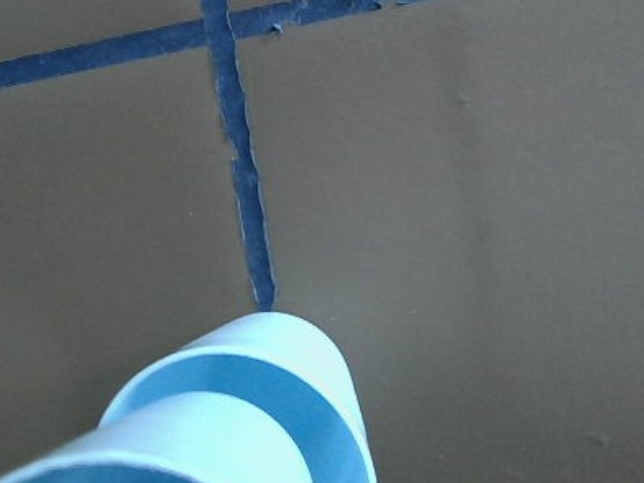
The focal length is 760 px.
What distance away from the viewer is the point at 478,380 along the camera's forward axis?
0.28 meters

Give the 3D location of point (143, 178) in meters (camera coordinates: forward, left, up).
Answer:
(0.278, 0.066, 0.023)

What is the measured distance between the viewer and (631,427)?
10.95 inches

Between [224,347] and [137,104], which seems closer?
[224,347]

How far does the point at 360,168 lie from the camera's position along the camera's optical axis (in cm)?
27.1

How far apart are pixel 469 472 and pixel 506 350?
0.05m

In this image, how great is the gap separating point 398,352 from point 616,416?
7.7 centimetres

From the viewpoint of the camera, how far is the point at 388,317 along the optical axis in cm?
27.9

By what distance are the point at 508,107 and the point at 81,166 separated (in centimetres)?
15.6

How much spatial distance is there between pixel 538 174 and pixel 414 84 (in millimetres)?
52

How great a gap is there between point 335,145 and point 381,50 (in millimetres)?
37

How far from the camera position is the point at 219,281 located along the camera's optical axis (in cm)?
28.2

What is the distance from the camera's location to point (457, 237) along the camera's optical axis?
10.73 inches

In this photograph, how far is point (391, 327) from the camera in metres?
0.28

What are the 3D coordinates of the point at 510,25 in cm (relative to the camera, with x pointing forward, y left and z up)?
(26.0, -6.4, 7.4)

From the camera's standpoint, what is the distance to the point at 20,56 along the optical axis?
0.902 ft

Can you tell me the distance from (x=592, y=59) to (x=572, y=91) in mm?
12

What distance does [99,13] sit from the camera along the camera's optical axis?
27.0 cm

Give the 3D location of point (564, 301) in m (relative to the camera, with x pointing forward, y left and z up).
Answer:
(0.273, -0.083, -0.020)

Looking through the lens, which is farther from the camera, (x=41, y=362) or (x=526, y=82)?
(x=41, y=362)
